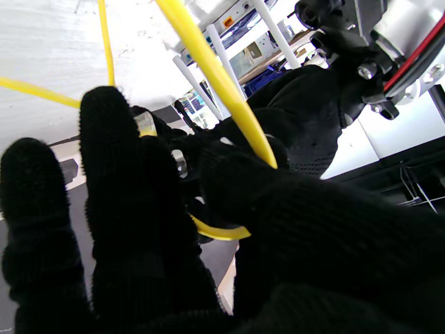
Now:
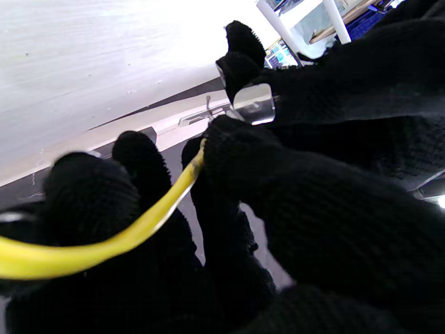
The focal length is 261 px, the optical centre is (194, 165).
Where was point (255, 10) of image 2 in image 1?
[171, 64]
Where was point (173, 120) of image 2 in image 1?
hidden
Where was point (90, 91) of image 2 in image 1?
[8, 121]
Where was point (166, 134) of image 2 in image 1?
hidden
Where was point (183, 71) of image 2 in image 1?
hidden
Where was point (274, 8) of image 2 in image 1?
[186, 64]
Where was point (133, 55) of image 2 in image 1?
[57, 91]
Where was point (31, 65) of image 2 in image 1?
out of view
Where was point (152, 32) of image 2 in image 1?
[78, 74]
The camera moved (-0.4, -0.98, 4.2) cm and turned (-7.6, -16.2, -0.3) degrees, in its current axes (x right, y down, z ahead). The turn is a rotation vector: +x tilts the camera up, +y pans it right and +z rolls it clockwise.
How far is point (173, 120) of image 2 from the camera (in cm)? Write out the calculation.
In image 1: hidden, so can't triangulate
Estimated depth ≈ 62.7 cm
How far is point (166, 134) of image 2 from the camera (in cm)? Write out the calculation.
In image 1: hidden, so can't triangulate
Estimated depth ≈ 61.6 cm
